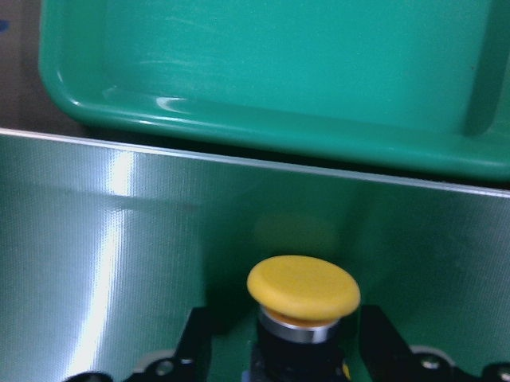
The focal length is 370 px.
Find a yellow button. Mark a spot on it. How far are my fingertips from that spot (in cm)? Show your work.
Where the fingertips would meet: pixel (283, 324), depth ~ 16.0 cm
Yellow button: pixel (300, 286), depth ~ 12.8 cm
Forward = object depth - fingertip depth = 12.8 - 16.0 = -3.2 cm
Right of the fingertips ~ 0.3 cm
Down from the fingertips ~ -2.5 cm
Distance = sqrt(forward**2 + right**2 + down**2) = sqrt((-3.2)**2 + 0.3**2 + (-2.5)**2) = 4.1 cm
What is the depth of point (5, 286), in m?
0.154
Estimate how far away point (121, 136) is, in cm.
19.5
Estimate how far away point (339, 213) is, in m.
0.145
